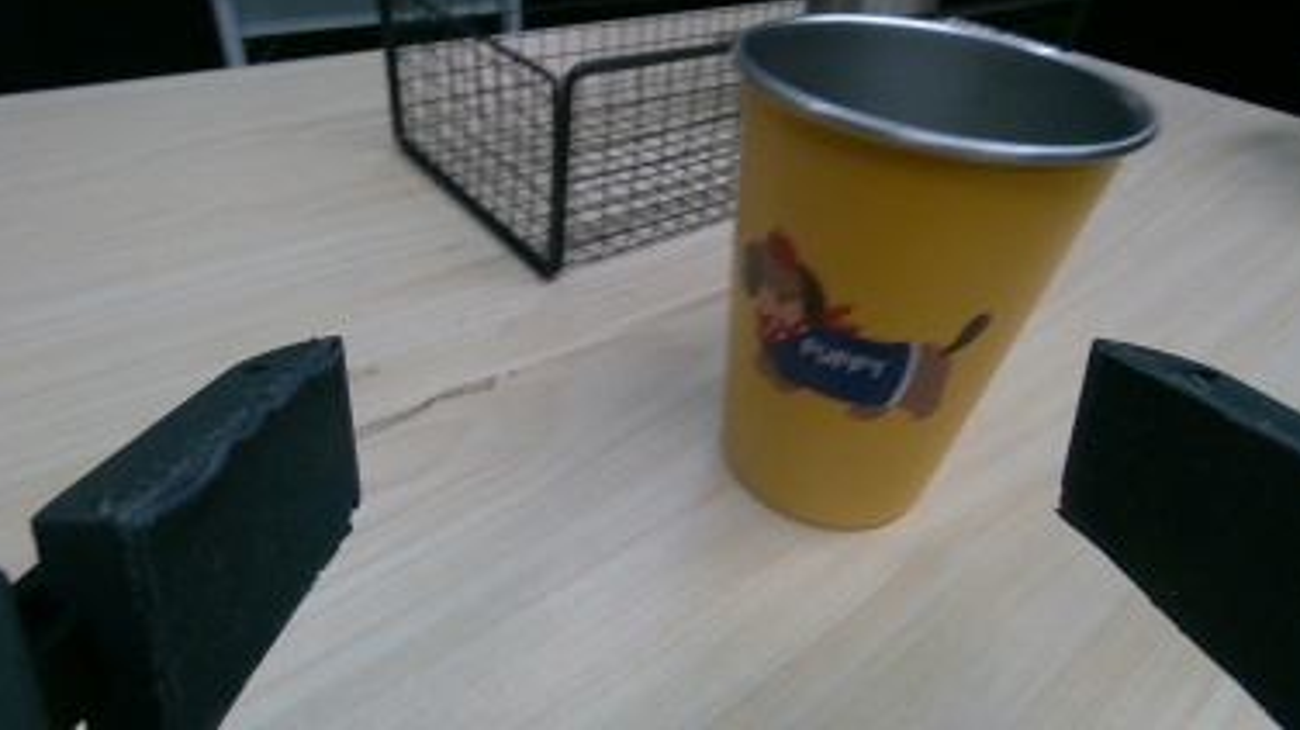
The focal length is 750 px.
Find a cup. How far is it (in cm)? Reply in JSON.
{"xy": [935, 140], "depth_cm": 12.3}
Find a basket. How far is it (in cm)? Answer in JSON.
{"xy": [565, 81], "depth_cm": 24.1}
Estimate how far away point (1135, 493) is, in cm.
8.3
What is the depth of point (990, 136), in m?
0.190
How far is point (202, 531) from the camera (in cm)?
6.1
